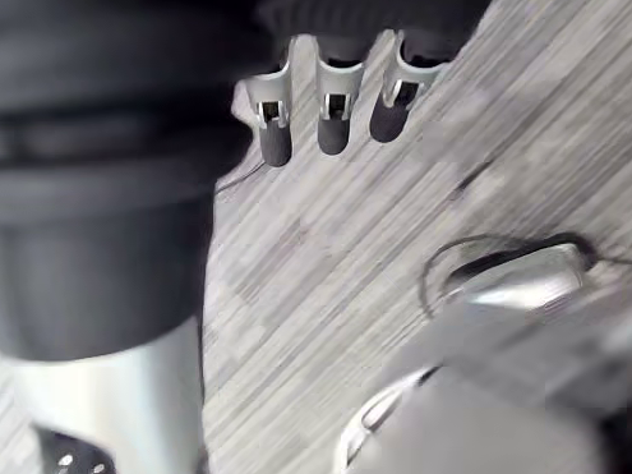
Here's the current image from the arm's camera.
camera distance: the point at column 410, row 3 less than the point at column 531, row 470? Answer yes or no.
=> Yes.
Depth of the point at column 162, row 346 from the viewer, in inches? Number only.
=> 2.6
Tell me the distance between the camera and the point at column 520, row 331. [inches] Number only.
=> 7.1
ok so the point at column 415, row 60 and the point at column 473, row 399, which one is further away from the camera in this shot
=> point at column 473, row 399
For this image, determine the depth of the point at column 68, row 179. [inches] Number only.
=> 1.8
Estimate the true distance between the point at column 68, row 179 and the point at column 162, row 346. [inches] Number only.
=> 1.3
